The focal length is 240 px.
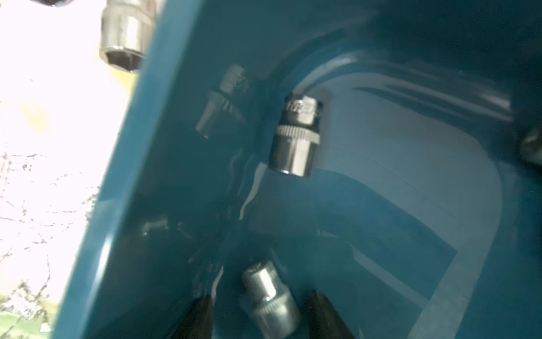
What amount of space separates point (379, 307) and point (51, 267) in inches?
5.77

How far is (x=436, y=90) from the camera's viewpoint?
96 mm

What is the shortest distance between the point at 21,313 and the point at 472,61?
213 millimetres

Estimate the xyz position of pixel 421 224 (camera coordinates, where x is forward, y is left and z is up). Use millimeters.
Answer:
(98, -58, -20)

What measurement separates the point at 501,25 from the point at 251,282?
108 mm

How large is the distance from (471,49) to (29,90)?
0.582ft

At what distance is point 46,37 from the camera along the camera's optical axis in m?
0.106

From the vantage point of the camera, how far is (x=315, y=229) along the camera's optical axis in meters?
0.099

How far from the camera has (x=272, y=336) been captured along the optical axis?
97 mm

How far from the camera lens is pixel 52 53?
0.106 meters

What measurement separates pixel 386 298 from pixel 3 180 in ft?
0.585

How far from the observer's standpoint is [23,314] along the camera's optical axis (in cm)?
11.0

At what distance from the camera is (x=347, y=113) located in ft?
0.321

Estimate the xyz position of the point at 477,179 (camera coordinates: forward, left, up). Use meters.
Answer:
(0.096, -0.077, -0.004)

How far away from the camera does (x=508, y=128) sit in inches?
3.74

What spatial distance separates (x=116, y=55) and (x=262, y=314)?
114mm

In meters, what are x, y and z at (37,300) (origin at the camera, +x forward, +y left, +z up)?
(0.109, 0.111, -0.058)

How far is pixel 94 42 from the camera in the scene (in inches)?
4.13
